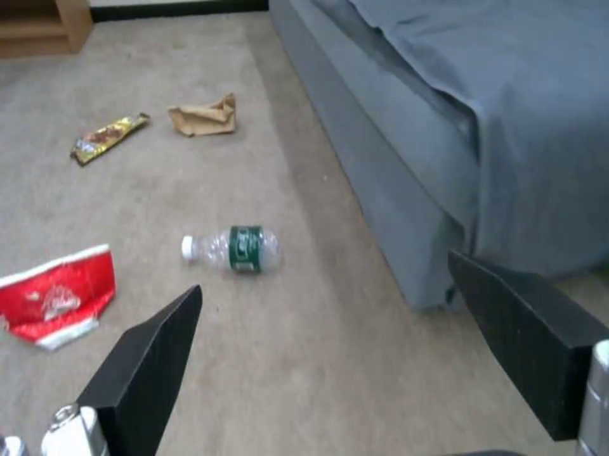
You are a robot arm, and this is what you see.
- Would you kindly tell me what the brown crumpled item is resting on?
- On the floor
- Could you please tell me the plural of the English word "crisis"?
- Crises
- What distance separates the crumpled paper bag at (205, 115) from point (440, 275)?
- 65.9 cm
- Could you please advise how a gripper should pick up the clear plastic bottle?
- Gently, around its middle
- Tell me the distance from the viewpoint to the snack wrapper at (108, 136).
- 81.5 cm
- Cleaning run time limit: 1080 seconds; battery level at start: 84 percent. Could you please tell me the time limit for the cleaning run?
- The time limit for the cleaning run is 1080 seconds.
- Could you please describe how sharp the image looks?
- The image looks slightly soft, with little fine detail.
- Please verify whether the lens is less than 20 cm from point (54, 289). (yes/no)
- no
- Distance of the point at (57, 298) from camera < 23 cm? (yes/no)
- no
